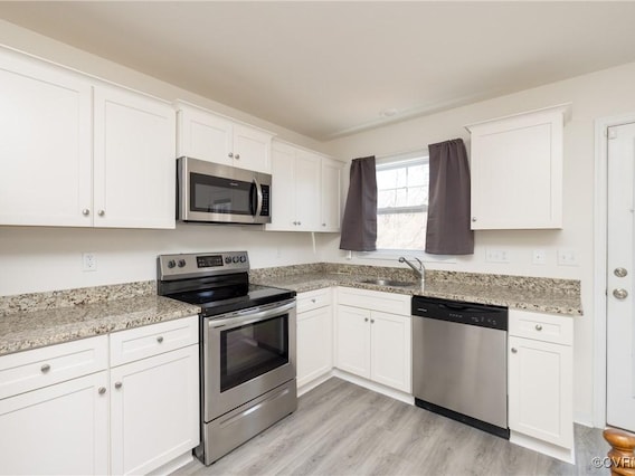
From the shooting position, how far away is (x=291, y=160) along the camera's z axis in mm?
2958

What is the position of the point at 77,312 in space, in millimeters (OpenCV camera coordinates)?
(-1328, 411, 1672)

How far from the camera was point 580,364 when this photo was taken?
2.36 metres

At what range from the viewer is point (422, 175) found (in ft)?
10.5

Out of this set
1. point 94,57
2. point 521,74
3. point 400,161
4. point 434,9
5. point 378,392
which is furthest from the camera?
point 400,161

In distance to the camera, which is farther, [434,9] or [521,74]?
[521,74]

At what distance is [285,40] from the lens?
1.88 metres

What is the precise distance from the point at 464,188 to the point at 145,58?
261 cm

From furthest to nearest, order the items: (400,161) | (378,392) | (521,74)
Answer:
1. (400,161)
2. (378,392)
3. (521,74)

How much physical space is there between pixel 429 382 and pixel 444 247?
3.70ft

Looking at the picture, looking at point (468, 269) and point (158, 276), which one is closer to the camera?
point (158, 276)

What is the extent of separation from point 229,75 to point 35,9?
3.55 feet

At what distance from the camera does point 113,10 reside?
1.59 meters

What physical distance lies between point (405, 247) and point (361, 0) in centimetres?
224

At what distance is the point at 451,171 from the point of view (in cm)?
281

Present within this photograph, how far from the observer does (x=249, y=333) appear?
2.09 metres

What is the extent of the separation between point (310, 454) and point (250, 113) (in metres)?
2.80

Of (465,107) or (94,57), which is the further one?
(465,107)

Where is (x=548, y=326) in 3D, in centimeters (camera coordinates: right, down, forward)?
(141, 54, 198)

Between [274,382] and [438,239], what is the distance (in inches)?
72.5

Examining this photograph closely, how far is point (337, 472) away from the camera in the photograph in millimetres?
1807

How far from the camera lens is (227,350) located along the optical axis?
76.6 inches

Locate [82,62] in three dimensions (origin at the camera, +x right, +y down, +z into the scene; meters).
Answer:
(-1.50, -1.12, 1.93)
